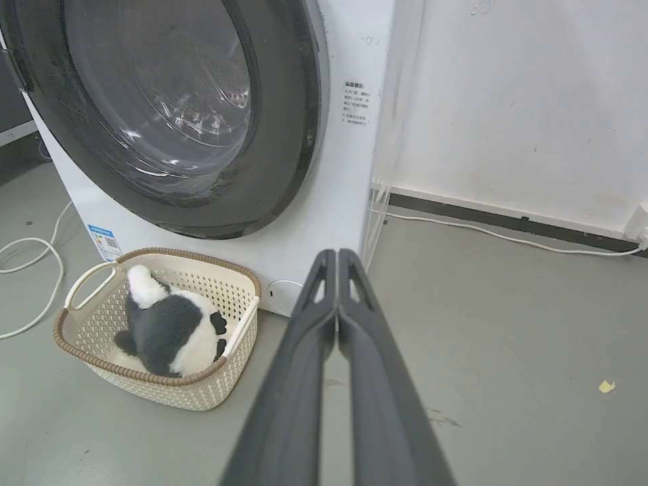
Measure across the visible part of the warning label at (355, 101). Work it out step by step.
Physical size: about 4.5 cm
Opposite edges: (354, 124), (357, 82)
Size in pixels = sqrt((357 - 354)^2 + (124 - 82)^2) = 42 px
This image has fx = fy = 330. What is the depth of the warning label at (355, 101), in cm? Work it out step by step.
Distance from the camera = focal length * physical size / size in pixels = 330 * 4.5 / 42 = 35.4 cm
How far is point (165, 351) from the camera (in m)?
0.53
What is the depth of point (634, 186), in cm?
80.5
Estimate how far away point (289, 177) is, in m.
0.41
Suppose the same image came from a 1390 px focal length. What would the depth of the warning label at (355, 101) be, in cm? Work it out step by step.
Distance from the camera = focal length * physical size / size in pixels = 1390 * 4.5 / 42 = 148.9 cm
